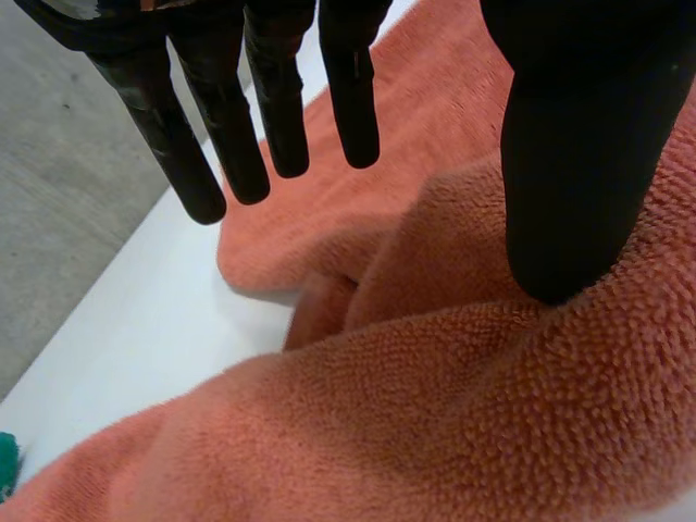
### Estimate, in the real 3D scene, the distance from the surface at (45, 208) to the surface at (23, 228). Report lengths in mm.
~33 mm

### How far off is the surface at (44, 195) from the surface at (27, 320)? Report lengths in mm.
~148 mm

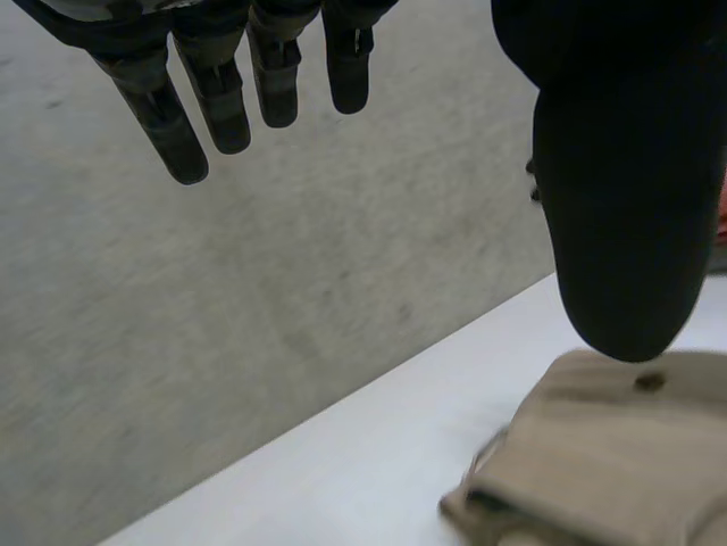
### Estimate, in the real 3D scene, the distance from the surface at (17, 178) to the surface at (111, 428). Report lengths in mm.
~304 mm

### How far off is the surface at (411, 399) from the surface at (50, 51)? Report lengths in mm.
~598 mm

